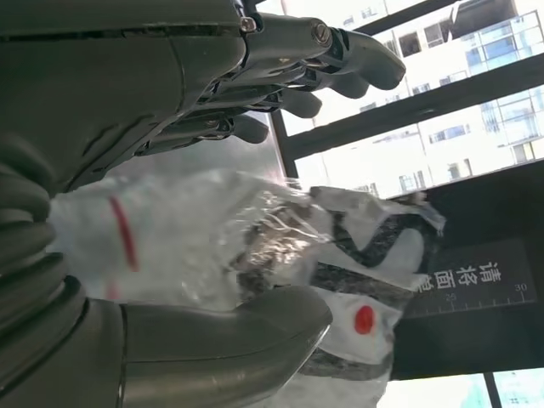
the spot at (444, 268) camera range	9.8 inches
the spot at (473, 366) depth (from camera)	9.6 inches
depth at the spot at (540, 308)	8.9 inches
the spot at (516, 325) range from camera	9.1 inches
